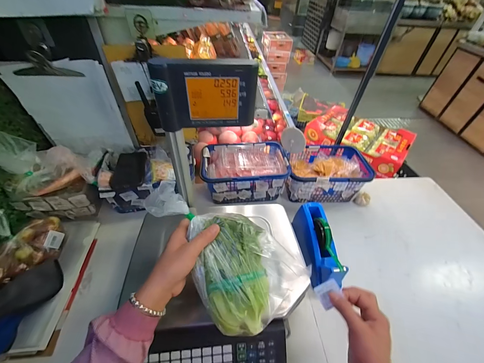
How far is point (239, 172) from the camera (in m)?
0.68
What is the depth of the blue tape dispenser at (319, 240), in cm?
58.6
